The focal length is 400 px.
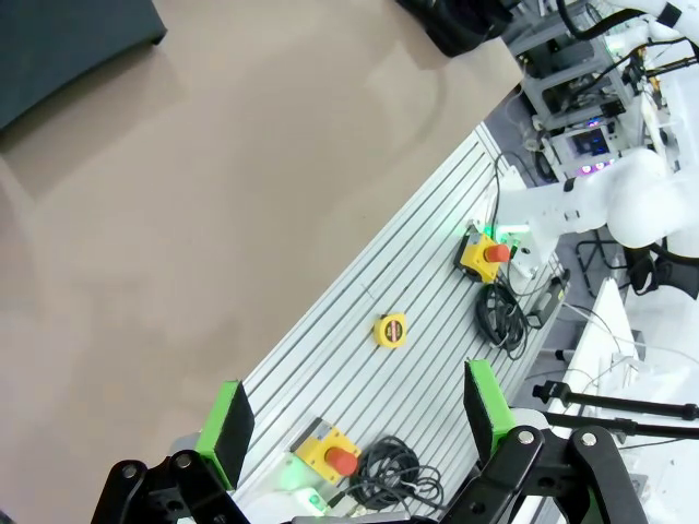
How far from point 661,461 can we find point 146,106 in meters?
1.344

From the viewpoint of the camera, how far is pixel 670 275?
7.637 ft

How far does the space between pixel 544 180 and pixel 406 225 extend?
2130 millimetres

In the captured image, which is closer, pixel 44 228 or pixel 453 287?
pixel 44 228

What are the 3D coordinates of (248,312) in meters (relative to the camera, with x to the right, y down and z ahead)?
(-0.119, 0.050, 0.440)

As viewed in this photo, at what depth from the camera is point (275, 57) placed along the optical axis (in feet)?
1.541

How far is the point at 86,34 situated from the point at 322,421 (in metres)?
0.616

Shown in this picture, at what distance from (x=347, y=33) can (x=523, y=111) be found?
2.291 meters

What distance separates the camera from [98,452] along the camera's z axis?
33.3 centimetres

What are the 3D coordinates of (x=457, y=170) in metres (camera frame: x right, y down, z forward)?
(0.229, -0.215, 0.836)

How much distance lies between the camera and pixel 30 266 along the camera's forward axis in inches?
12.21

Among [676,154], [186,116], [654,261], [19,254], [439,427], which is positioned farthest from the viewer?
[654,261]

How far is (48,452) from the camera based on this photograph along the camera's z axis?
0.985ft

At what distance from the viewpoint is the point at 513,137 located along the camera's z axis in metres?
2.285

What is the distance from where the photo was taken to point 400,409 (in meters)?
0.723

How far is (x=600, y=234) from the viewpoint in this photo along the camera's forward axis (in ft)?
9.301

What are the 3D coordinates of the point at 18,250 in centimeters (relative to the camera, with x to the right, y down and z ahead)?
(-34.3, -1.9, 30.3)

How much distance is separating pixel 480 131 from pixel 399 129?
1.359 ft

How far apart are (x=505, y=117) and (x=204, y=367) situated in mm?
2407

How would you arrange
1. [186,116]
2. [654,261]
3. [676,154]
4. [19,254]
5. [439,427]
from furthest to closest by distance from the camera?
[654,261]
[676,154]
[439,427]
[186,116]
[19,254]

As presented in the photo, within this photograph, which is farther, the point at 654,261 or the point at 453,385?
the point at 654,261

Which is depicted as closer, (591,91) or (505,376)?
(505,376)

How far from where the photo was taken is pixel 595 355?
3.132 feet
